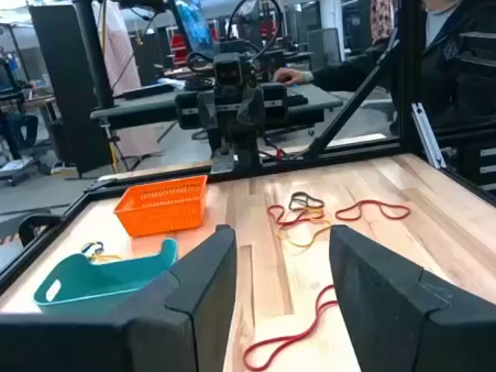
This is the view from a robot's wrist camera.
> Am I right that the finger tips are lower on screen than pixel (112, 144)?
Yes
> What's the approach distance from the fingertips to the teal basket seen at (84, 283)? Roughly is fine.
29cm
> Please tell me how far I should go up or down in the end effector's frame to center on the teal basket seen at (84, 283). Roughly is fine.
23cm down
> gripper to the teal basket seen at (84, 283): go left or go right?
Left
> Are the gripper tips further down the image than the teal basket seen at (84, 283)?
No
